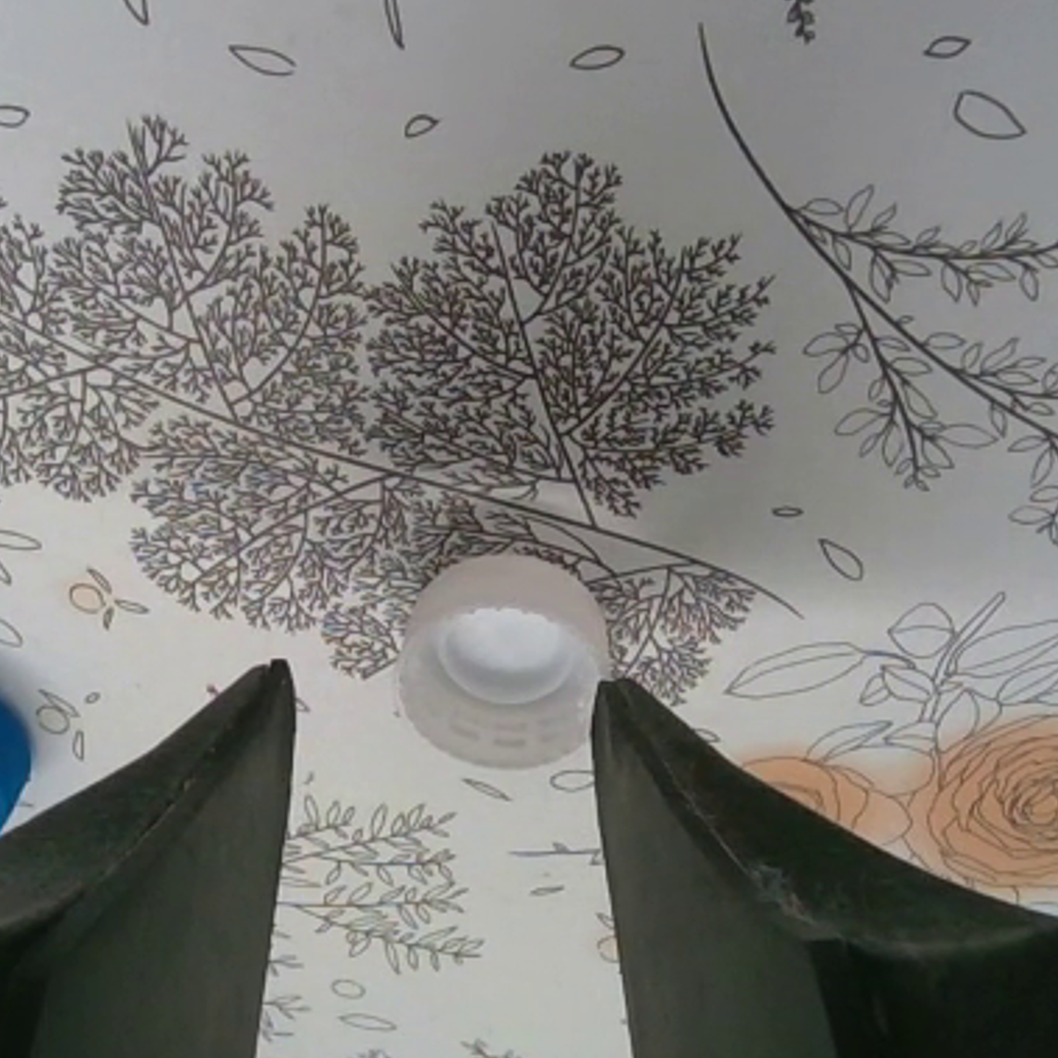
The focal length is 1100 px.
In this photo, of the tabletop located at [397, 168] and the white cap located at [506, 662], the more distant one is the white cap.
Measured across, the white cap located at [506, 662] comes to 1.2 inches.
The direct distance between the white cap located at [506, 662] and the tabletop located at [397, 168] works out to 2.8 inches.
